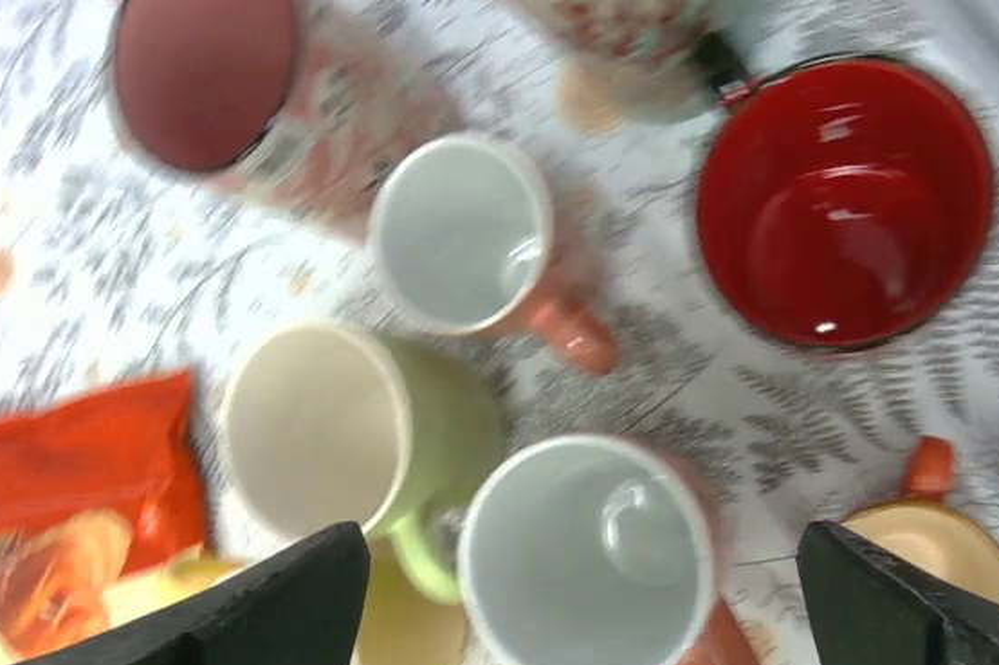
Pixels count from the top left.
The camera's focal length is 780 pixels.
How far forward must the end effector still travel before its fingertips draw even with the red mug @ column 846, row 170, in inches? 7.6
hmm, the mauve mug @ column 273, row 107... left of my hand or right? left
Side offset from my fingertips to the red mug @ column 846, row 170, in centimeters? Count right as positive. 10.2
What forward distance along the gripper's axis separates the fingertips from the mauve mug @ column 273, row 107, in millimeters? 169
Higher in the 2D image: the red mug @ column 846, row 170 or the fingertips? the red mug @ column 846, row 170
